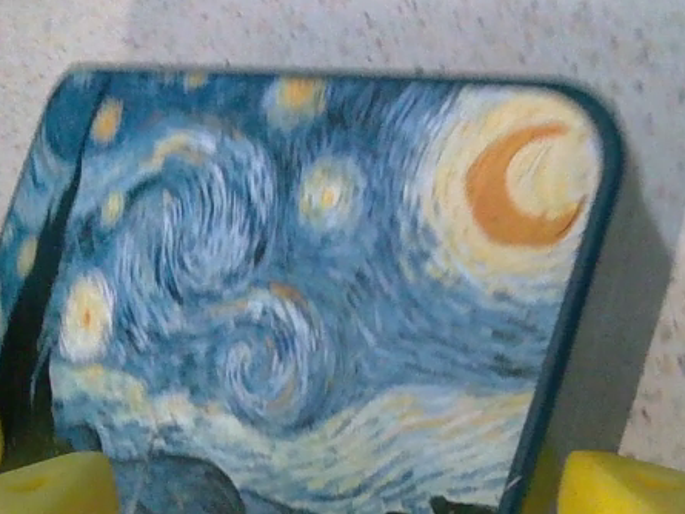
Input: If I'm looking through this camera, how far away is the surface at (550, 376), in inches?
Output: 3.4
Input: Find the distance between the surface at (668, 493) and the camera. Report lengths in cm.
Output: 7.5
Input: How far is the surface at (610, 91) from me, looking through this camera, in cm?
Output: 16.6
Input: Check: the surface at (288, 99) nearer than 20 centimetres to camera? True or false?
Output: True
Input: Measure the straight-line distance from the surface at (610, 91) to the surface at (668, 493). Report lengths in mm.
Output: 123
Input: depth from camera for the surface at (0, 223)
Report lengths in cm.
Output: 35.0
